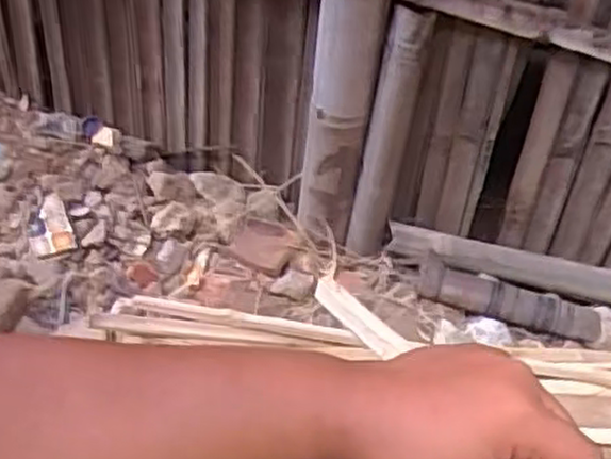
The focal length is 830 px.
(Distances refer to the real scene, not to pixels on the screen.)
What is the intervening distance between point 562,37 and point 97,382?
73.1 centimetres

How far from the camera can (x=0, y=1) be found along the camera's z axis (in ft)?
3.96

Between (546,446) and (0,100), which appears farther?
(0,100)

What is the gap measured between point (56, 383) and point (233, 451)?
0.09m

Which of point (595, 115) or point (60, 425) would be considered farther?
point (595, 115)

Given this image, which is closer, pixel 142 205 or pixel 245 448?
pixel 245 448

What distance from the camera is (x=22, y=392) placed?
38.2 cm

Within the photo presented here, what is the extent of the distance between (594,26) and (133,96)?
2.116 feet

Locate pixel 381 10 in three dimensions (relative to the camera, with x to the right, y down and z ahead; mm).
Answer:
(87, -248, 963)

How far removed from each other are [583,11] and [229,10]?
43.4 centimetres

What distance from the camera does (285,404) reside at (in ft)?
1.27

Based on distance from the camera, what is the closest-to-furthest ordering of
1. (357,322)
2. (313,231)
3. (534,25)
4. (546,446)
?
(546,446) < (357,322) < (534,25) < (313,231)

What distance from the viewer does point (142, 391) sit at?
0.38m

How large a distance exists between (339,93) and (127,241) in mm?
351

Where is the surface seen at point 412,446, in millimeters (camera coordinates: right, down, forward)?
(49, 99, 368)

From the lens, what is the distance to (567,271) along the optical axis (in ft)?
3.54

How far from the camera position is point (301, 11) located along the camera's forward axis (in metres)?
1.03

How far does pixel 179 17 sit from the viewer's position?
3.699ft

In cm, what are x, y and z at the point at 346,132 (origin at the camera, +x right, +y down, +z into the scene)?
(5.1, -12.0, 104.8)

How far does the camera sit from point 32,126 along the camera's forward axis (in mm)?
1232

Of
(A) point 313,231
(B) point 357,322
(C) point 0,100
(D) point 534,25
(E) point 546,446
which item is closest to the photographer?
(E) point 546,446

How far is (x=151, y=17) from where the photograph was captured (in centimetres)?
114.3

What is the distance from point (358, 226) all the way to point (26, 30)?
56.1cm
